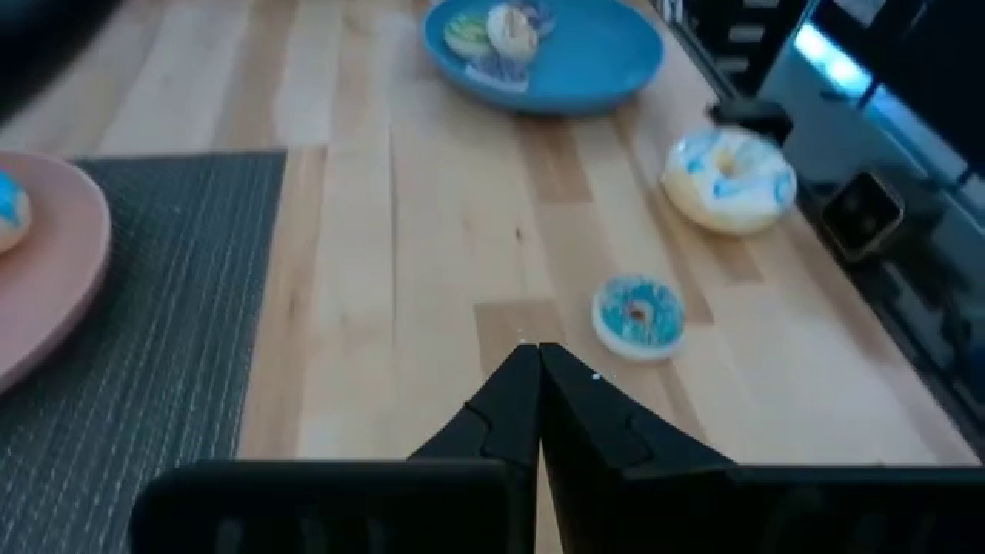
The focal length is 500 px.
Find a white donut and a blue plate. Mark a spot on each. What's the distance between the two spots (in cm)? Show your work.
White donut: pixel (730, 177), depth: about 31.2 cm
Blue plate: pixel (601, 54), depth: about 44.0 cm
Gap in the image plane: about 14.6 cm
Depth gap = 44.0 - 31.2 = 12.8 cm
Distance = sqrt(gap in the image plane^2 + depth gap^2) = sqrt(14.6^2 + 12.8^2) = 19.4 cm
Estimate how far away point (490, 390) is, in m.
0.08
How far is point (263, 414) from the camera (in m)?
0.23
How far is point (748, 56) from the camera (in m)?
0.69
